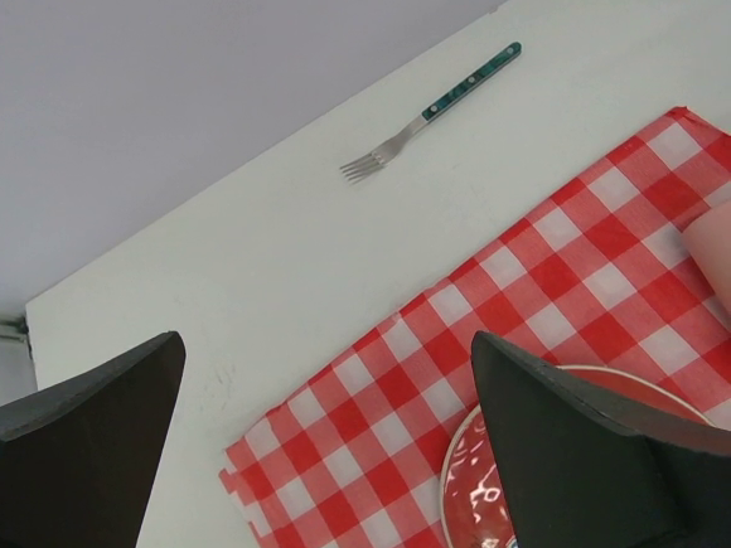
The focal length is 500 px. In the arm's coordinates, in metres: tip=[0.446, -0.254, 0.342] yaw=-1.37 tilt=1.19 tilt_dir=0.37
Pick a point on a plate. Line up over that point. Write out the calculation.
Plate: pixel (477, 525)
Going straight down, the gripper lands at: (470, 395)
Offset right in the picture: about -0.001 m
Offset up in the picture: about -0.104 m
Picture right, in the arm's axes = (cos(yaw), sin(yaw)) = (cos(-1.37), sin(-1.37)) = (0.199, -0.980)
Picture up, in the arm's axes = (-sin(yaw), cos(yaw)) = (0.980, 0.199)
Move = offset right * picture right + offset up * picture up = -0.001 * (0.199, -0.980) + (-0.104) * (0.980, 0.199) = (-0.102, -0.020) m
Goal = tip + move = (0.446, -0.254) + (-0.102, -0.020) = (0.344, -0.274) m
Distance to move = sqrt((-0.102)^2 + (-0.020)^2) = 0.104 m
Lined up before the move (within 0.02 m)? 0.104 >= 0.02, so no
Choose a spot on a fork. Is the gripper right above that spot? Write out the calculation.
Fork: pixel (371, 163)
Going straight down, the gripper lands at: (470, 395)
Offset right in the picture: about -0.083 m
Offset up in the picture: about 0.242 m
Picture right, in the arm's axes = (cos(yaw), sin(yaw)) = (cos(-1.37), sin(-1.37)) = (0.199, -0.980)
Picture up, in the arm's axes = (-sin(yaw), cos(yaw)) = (0.980, 0.199)
Move = offset right * picture right + offset up * picture up = -0.083 * (0.199, -0.980) + 0.242 * (0.980, 0.199) = (0.221, 0.129) m
Goal = tip + move = (0.446, -0.254) + (0.221, 0.129) = (0.667, -0.125) m
Distance to move = sqrt(0.221^2 + 0.129^2) = 0.256 m
Lined up (within 0.02 m)? 0.256 >= 0.02, so no
